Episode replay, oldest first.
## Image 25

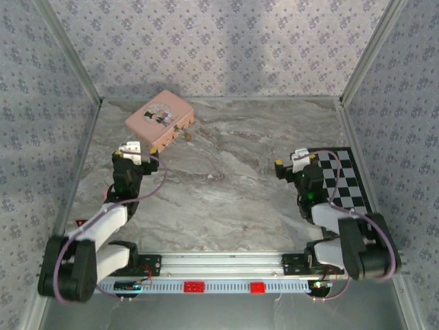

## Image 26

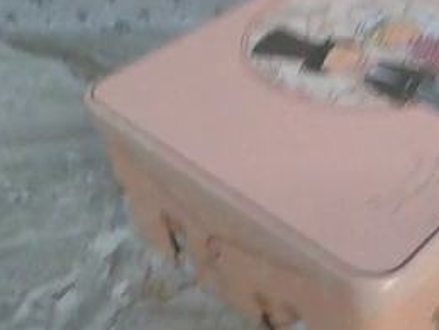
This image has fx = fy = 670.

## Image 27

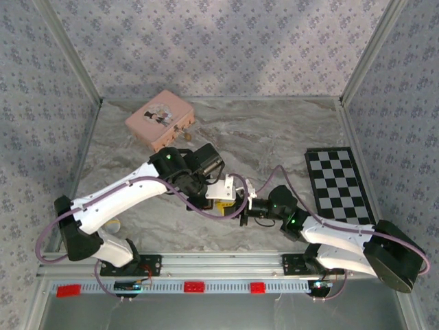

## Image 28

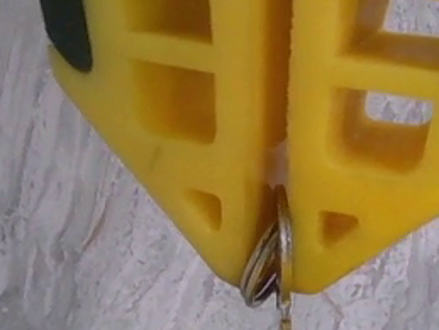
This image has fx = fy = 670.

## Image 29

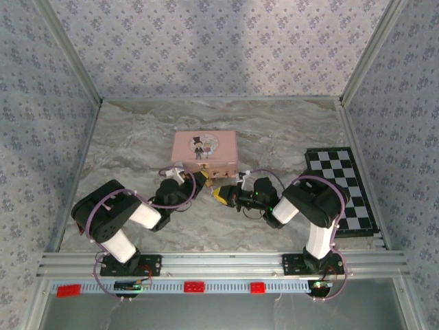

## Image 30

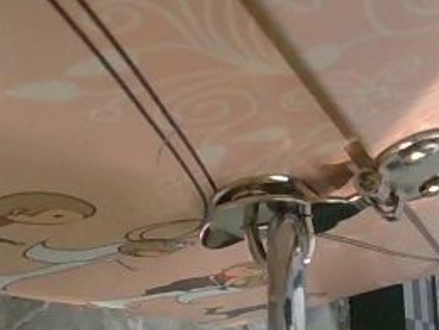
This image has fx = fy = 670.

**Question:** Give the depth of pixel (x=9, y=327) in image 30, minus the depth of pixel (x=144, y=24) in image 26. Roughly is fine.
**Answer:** -36 centimetres

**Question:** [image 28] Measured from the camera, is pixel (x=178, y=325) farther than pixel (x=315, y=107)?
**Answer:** yes

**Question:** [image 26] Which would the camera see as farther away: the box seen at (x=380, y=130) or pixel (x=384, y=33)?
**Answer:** pixel (x=384, y=33)

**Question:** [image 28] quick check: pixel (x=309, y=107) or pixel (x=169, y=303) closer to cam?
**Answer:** pixel (x=309, y=107)

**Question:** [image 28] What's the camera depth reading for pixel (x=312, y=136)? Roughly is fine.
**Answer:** 7 centimetres

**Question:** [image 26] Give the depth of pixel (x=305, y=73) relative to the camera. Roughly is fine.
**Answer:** 30 centimetres

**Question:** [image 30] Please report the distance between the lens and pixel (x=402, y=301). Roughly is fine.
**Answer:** 47 centimetres

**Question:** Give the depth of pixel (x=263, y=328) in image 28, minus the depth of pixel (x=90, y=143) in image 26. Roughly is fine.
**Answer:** -12 centimetres

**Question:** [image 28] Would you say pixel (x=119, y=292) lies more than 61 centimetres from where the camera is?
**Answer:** no

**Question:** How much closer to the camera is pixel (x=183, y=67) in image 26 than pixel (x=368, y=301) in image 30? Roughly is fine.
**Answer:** 15 centimetres

